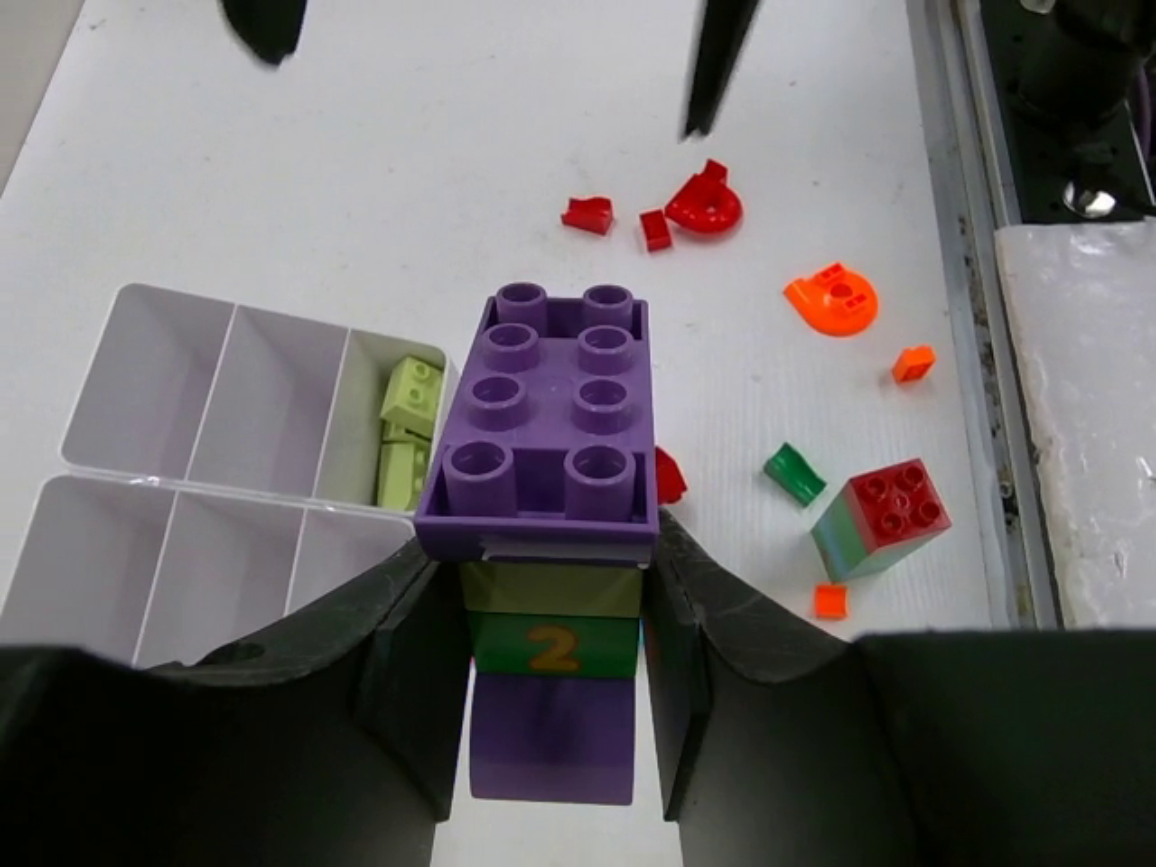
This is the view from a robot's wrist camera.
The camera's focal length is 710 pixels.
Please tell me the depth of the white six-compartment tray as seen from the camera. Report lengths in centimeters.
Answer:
32.9 centimeters
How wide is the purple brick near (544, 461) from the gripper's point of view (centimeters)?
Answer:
3.0 centimeters
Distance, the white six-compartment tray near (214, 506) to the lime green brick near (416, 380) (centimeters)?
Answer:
11.5 centimeters
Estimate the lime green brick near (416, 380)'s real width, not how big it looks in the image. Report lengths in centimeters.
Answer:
2.8 centimeters
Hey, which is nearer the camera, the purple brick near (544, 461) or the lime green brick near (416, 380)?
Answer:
the purple brick
